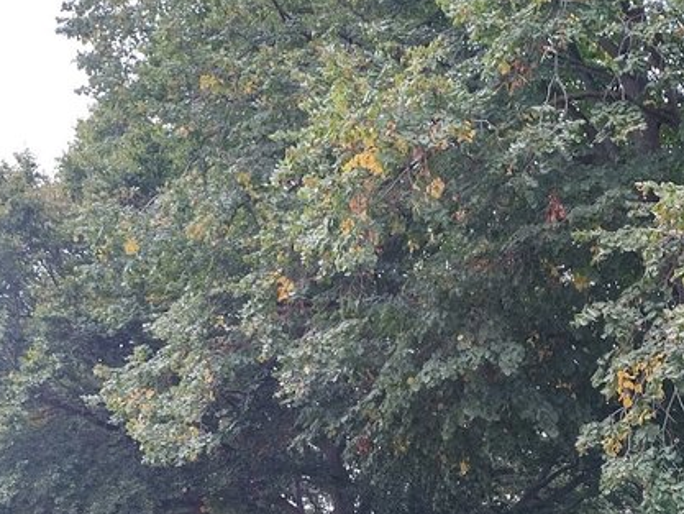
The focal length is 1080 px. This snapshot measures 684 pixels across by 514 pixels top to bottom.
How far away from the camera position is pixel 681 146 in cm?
845

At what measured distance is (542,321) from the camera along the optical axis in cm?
902

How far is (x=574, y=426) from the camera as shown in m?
9.56

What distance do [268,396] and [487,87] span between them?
545 centimetres

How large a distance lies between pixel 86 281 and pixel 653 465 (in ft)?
26.0

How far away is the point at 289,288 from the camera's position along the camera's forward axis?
9.23 metres

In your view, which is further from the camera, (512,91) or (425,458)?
(425,458)

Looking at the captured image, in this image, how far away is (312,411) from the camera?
10.4 metres

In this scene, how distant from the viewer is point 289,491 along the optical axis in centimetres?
1554

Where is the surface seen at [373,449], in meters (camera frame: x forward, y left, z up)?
(10.61, -0.31, -1.88)

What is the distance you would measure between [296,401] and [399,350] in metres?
1.29

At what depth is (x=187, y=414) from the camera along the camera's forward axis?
9.61 m

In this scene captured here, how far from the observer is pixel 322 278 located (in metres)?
8.66

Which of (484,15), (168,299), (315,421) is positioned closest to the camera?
(484,15)

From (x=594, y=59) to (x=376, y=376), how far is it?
3226 millimetres

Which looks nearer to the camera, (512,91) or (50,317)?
(512,91)

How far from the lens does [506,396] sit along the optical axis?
8.81 metres

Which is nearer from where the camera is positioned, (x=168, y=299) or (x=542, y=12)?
(x=542, y=12)

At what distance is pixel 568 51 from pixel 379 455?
4.63 meters

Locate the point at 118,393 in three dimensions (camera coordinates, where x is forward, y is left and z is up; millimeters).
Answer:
(10591, 2149, -1314)

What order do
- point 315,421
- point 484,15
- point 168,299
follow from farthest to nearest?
point 168,299, point 315,421, point 484,15

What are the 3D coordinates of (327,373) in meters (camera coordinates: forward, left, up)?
(9.07, 0.12, -0.97)

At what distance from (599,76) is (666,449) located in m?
3.17
